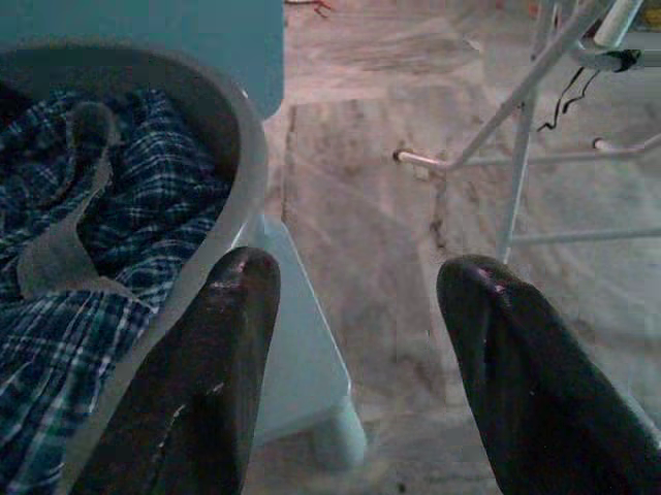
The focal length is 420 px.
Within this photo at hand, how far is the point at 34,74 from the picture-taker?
0.33m

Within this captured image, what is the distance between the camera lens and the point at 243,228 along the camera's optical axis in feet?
0.69

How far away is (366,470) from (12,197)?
62.0cm

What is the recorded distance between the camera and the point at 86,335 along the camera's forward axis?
0.516 ft

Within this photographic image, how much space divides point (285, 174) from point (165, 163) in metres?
0.81

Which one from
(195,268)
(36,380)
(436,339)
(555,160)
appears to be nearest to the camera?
(36,380)

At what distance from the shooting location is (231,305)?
7.1 cm

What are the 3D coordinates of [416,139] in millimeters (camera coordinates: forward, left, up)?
(1152, -221, 297)

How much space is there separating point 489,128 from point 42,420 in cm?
75.0

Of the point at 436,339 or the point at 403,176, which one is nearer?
the point at 436,339

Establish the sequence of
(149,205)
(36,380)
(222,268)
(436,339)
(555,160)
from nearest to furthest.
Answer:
(222,268) < (36,380) < (149,205) < (436,339) < (555,160)

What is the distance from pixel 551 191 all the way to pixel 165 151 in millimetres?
999

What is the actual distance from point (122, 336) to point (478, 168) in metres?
1.06

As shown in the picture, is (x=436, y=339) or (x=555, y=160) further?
(x=555, y=160)

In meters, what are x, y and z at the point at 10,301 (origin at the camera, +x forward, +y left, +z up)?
(0.202, 0.159, -0.026)

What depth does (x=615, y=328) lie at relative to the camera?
2.694ft

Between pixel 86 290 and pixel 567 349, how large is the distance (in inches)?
6.90

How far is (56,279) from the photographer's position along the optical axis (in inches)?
7.69

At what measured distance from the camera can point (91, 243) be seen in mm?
222

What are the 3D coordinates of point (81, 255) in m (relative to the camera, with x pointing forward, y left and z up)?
(0.204, 0.126, -0.004)

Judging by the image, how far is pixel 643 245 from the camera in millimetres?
936

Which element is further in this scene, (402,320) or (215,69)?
(402,320)

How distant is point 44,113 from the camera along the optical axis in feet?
1.05
